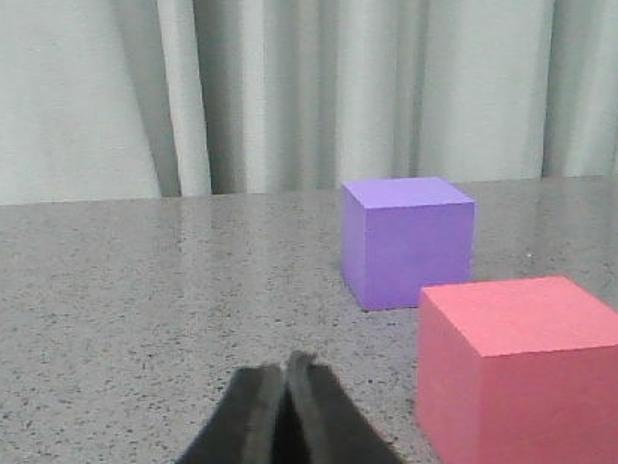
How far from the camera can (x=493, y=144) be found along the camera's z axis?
0.685m

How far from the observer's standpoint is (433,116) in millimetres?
688

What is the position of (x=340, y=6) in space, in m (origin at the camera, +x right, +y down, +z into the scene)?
(0.027, -0.194, 0.640)

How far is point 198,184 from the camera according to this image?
0.654 metres

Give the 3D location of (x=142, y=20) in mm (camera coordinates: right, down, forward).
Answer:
(-140, -178, 616)

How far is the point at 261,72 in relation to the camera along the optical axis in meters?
0.630

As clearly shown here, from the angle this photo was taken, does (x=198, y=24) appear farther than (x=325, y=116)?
No

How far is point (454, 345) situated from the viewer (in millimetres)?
256

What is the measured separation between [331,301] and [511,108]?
339 millimetres

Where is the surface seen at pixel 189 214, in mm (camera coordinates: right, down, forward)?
(-97, -14, 592)

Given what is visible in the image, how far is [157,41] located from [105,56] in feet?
0.157

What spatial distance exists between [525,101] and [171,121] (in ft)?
1.042

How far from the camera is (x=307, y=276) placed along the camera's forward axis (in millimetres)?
460

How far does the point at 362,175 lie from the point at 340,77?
0.090 metres

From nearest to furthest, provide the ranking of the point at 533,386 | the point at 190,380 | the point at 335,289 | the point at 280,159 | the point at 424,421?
the point at 533,386, the point at 424,421, the point at 190,380, the point at 335,289, the point at 280,159

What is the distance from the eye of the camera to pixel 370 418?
12.02 inches

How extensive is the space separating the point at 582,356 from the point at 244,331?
7.51 inches

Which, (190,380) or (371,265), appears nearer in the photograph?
(190,380)

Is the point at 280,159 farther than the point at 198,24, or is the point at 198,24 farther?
the point at 280,159

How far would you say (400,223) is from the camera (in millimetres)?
395

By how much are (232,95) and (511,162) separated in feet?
0.865

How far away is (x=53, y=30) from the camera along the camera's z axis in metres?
0.592

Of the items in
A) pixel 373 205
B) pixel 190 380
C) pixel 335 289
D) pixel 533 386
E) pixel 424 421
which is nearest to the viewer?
pixel 533 386
